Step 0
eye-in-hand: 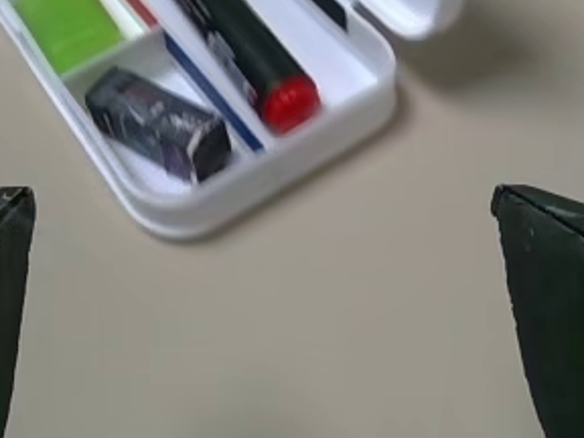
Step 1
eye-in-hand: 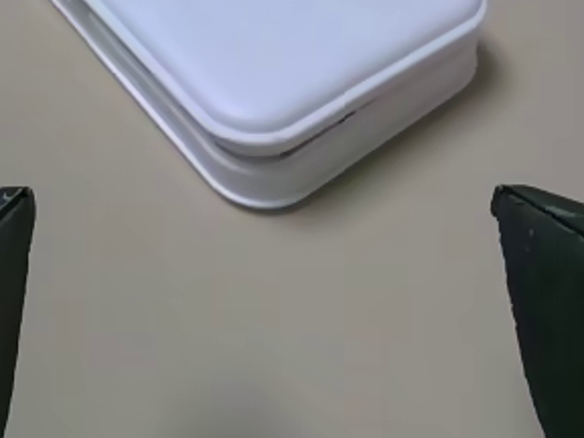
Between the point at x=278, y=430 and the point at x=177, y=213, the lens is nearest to the point at x=278, y=430.
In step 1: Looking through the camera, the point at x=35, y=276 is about 199 mm away.
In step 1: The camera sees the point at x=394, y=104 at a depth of 209 mm.
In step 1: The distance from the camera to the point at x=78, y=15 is 235 mm.
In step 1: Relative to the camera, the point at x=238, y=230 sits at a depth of 203 mm.
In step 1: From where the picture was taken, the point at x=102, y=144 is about 219 mm away.
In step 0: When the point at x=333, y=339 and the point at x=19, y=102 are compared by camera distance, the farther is the point at x=19, y=102.
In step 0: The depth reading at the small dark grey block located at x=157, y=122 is 213 mm.
